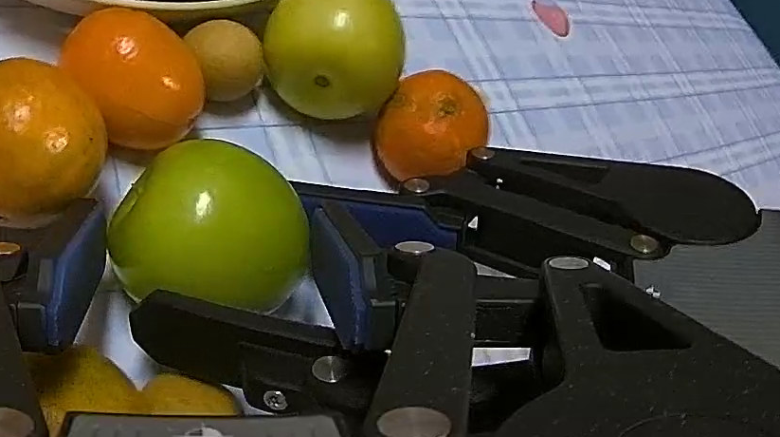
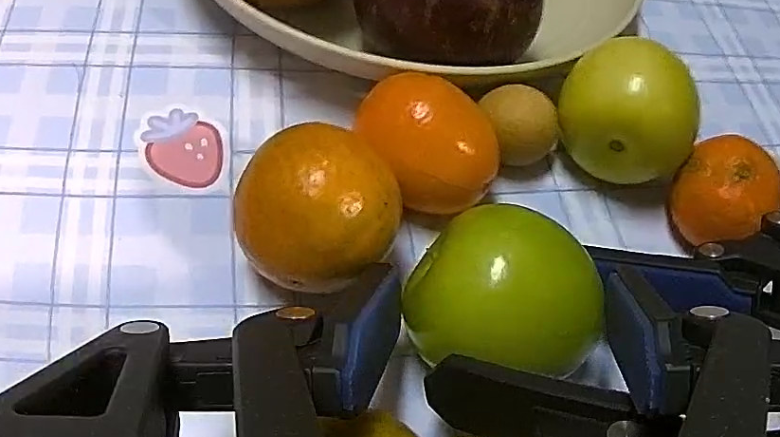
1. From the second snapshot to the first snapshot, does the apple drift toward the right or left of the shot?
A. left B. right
A
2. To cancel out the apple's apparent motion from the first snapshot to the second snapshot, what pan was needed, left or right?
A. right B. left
A
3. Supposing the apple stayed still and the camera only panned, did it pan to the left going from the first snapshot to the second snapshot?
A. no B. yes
B
